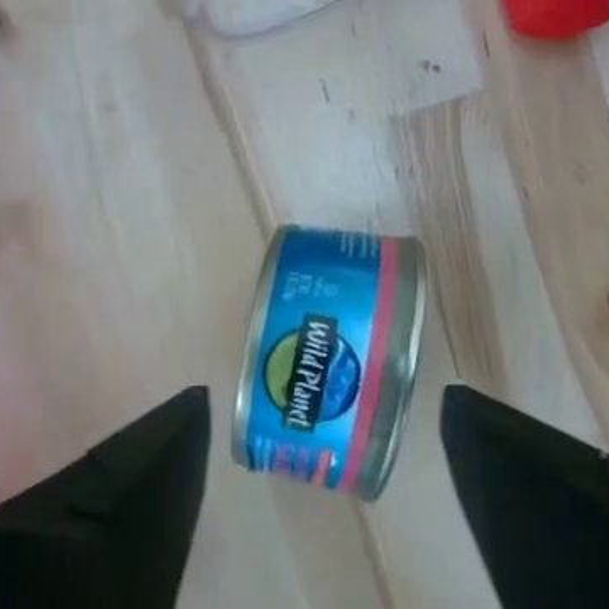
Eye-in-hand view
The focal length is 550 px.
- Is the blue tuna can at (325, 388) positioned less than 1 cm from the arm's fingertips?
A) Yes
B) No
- B)
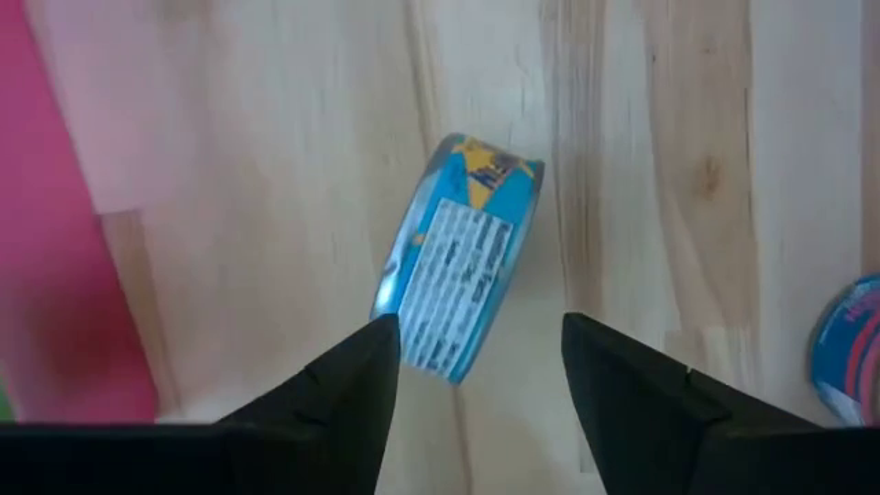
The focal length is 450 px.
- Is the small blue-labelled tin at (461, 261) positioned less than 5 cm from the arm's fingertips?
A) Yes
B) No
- A)
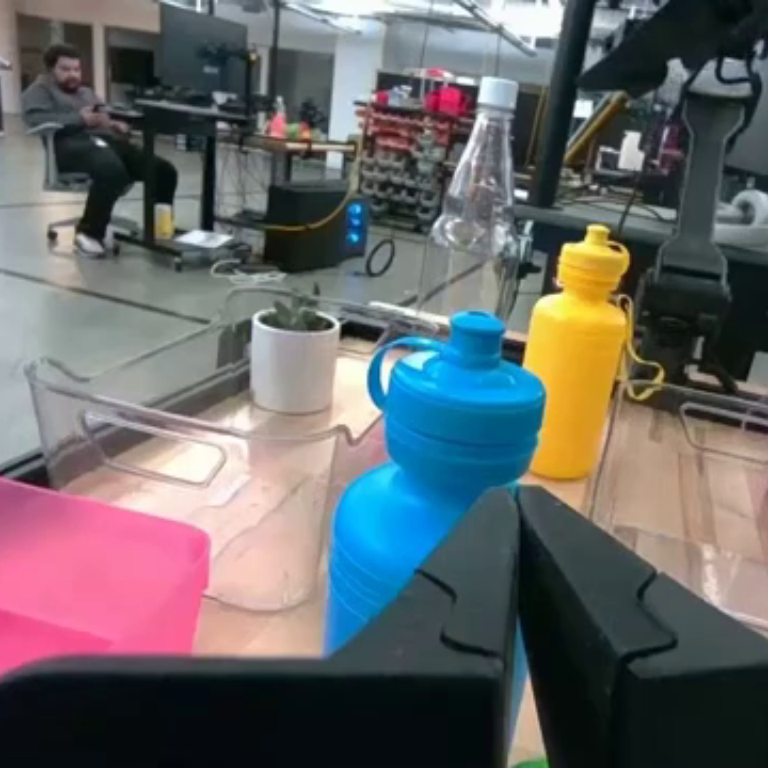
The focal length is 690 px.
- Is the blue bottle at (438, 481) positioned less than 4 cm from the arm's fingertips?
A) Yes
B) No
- B)
